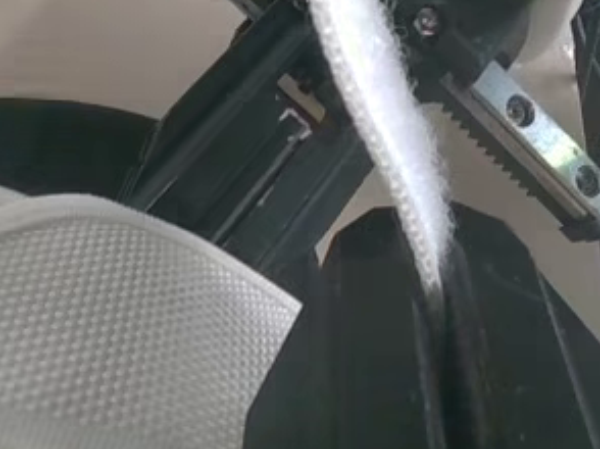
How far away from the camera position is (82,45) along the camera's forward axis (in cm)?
19.7

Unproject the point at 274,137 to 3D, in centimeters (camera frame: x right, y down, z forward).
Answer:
(-0.4, -1.4, 13.1)

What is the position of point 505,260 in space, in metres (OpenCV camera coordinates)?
(0.019, 0.003, 0.073)

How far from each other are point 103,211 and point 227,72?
0.039 metres

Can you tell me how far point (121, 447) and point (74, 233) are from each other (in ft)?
0.093

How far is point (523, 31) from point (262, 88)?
50 mm

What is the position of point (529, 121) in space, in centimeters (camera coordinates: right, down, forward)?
(4.1, -1.9, 14.1)

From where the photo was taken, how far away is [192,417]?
0.091 metres

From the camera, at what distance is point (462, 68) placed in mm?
132

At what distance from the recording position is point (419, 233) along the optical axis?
0.074 meters

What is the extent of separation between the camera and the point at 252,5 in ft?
0.538

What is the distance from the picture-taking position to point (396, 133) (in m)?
0.071

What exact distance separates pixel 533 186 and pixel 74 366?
0.093 m

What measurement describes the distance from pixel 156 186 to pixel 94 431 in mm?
47

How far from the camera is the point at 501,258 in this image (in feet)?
0.238

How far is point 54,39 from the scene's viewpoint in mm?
193

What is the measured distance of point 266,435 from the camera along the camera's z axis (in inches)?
2.44
